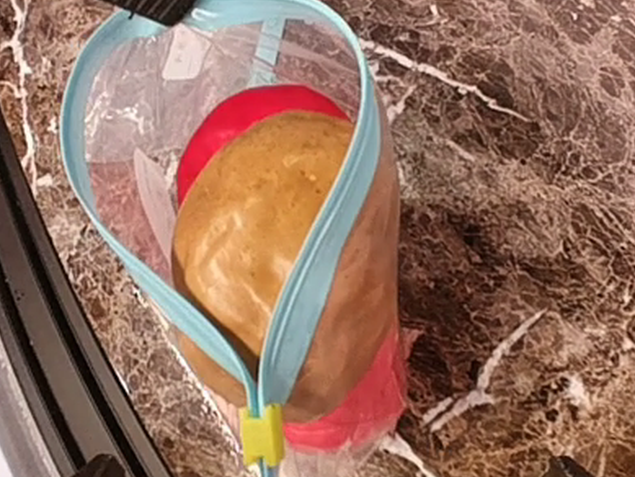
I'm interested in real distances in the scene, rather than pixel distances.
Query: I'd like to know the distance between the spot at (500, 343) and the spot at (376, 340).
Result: approx. 104 mm
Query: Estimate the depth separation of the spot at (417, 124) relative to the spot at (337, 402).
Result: approx. 126 mm
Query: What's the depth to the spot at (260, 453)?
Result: approx. 125 mm
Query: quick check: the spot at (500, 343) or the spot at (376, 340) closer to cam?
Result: the spot at (376, 340)
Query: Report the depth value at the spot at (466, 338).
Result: approx. 235 mm
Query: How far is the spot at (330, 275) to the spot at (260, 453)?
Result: approx. 46 mm
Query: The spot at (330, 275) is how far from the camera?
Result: approx. 133 mm
